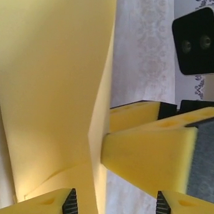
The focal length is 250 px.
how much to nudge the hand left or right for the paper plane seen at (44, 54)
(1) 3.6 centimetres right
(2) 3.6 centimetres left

(2) 3.6 centimetres left

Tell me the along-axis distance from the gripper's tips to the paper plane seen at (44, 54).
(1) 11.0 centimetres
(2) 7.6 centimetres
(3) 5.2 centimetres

(3) 5.2 centimetres

